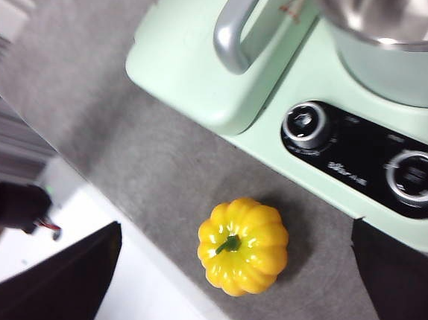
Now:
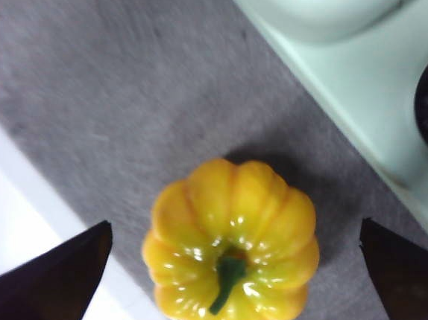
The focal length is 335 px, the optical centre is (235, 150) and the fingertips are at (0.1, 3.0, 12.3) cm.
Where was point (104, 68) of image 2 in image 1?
[179, 185]
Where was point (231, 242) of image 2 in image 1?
[228, 230]
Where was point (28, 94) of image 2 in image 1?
[149, 209]
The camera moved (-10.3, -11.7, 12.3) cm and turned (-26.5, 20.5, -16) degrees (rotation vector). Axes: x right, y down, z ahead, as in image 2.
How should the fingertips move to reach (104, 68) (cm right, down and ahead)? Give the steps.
Match in image 1: (179, 185)
Lens distortion: small
Without the rotation = (179, 185) rotated by (26.5, -20.5, 16) degrees = (46, -24)
Disparity in y = -24 - 68 = -92 px
Pixels from centre = -24 - 150 = -174 px
Depth = (focal length × move down - pixels from centre × move ahead) / disparity = (335 × (-11.7) - (-174) × 12.3) / (-92) = (-3919.5 - (-2140.2)) / (-92) = -1779.3 / (-92) = 19.3 cm
Right of the camera = (x - centre x) × depth / focal length = (104 - 235) × 19.3 / 335 = -7.5 cm
Down from the camera = (y - centre y) × depth / focal length = (68 - 150) × 19.3 / 335 = -4.7 cm
Offset = (right, down, depth) - fingertips = (-7.5, -4.7, 19.3) - (0.1, 3.0, 12.3) = (-7.6, -7.7, 7.0) cm
If I closed now, would that point be between the fingertips? no
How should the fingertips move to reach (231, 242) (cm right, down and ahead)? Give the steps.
Match in image 1: (228, 230)
Lens distortion: small
Without the rotation = (228, 230) rotated by (26.5, -20.5, 16) degrees = (100, 49)
Disparity in y = 49 - 242 = -193 px
Pixels from centre = 49 - 150 = -101 px
Depth = (focal length × move down - pixels from centre × move ahead) / disparity = (335 × (-11.7) - (-101) × 12.3) / (-193) = (-3919.5 - (-1242.3)) / (-193) = -2677.2 / (-193) = 13.9 cm
Right of the camera = (x - centre x) × depth / focal length = (231 - 235) × 13.9 / 335 = -0.2 cm
Down from the camera = (y - centre y) × depth / focal length = (242 - 150) × 13.9 / 335 = 3.8 cm
Offset = (right, down, depth) - fingertips = (-0.2, 3.8, 13.9) - (0.1, 3.0, 12.3) = (-0.3, 0.8, 1.6) cm
If I closed now, would that point be between the fingertips? maybe
